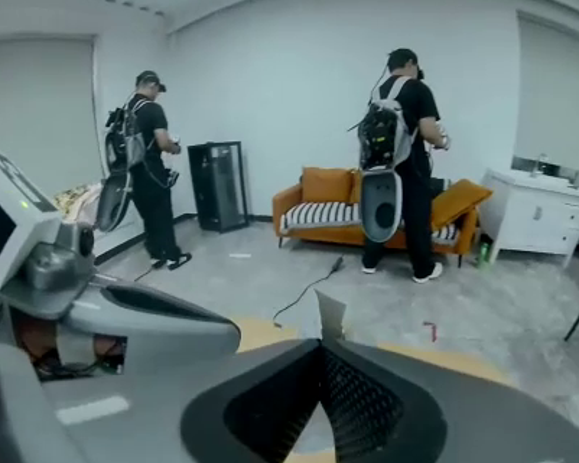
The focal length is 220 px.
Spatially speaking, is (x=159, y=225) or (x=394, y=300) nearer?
(x=394, y=300)

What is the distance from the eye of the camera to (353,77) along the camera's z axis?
176.5 centimetres

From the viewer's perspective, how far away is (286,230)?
1902 mm

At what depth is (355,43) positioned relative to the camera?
1.616 metres

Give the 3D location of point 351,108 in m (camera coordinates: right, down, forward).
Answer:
(0.573, -1.199, 1.893)

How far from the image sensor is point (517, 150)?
1.413 meters

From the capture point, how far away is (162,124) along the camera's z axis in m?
1.534

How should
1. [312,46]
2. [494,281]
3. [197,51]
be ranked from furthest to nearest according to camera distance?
[197,51], [312,46], [494,281]

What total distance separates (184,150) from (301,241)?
2057 mm

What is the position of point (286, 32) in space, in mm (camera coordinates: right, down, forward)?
(-100, -2043, 1799)

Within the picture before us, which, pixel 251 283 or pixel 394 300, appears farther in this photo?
pixel 251 283

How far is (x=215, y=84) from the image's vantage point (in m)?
2.322

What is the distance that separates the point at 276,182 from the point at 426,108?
1805 millimetres

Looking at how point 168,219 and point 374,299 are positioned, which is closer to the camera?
point 374,299

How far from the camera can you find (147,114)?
1.435 meters

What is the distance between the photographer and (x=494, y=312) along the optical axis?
995mm

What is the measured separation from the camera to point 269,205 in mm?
2716

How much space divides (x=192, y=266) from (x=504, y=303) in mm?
2540

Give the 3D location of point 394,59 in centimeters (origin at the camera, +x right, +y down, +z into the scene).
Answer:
(63.1, -110.5, 106.9)

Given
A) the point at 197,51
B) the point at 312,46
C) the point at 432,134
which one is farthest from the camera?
the point at 197,51

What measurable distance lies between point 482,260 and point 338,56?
7.527ft

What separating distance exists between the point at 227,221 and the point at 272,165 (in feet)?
2.809

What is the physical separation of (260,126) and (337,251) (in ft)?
5.291
